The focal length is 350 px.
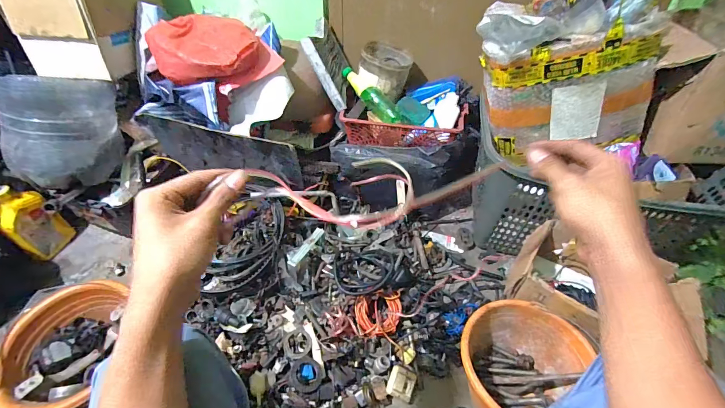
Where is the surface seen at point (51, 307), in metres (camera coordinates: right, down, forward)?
(-0.635, 0.210, 0.713)

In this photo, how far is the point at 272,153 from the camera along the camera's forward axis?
89.4 centimetres

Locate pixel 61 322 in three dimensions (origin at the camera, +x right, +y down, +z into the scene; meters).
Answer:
(-0.609, 0.240, 0.708)

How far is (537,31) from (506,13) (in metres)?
0.13

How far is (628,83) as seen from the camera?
715 mm

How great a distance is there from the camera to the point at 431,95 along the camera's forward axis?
101.8 centimetres

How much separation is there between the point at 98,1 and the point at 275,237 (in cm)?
62.3

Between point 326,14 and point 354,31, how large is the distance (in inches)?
3.48

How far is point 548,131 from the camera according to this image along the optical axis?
0.79 metres

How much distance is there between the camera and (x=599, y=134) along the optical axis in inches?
31.52

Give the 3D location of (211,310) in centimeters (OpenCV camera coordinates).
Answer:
(-34.3, 24.2, 79.5)

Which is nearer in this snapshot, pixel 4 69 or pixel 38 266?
pixel 4 69

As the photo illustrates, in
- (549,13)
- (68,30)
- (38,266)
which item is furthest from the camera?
(38,266)

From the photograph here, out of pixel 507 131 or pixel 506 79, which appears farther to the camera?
pixel 507 131

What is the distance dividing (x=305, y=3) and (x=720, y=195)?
1.10 m

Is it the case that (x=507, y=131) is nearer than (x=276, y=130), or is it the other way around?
(x=507, y=131)

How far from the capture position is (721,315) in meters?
0.89

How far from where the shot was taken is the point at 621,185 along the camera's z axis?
30.6 centimetres

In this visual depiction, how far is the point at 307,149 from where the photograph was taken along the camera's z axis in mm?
1025

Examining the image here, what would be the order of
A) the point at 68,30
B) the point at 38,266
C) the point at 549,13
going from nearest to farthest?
the point at 549,13
the point at 68,30
the point at 38,266

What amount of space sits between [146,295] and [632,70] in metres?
0.89

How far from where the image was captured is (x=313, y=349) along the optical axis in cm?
75.5

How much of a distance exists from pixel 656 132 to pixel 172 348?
1.01 metres
